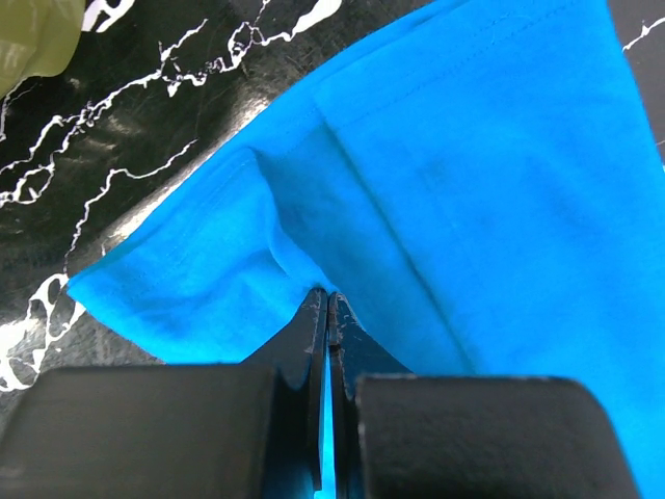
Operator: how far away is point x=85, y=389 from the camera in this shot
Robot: 3.3 centimeters
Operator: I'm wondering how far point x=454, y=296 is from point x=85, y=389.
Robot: 15.5 centimeters
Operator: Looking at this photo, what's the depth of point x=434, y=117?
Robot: 15.8 centimeters
